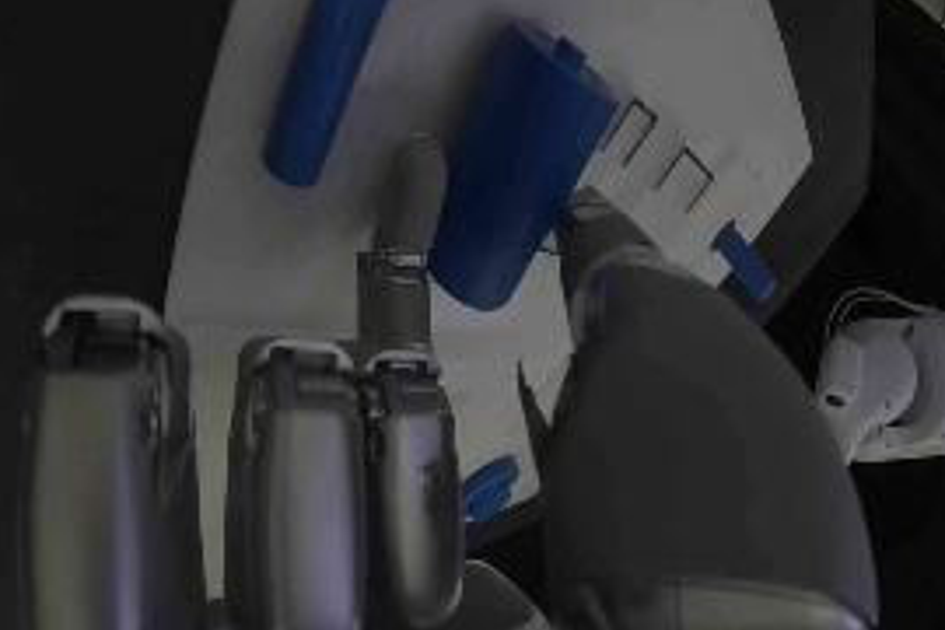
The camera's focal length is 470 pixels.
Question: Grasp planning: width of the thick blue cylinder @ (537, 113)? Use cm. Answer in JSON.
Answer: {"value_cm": 3.1}

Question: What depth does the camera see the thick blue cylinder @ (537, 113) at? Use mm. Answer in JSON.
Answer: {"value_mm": 108}

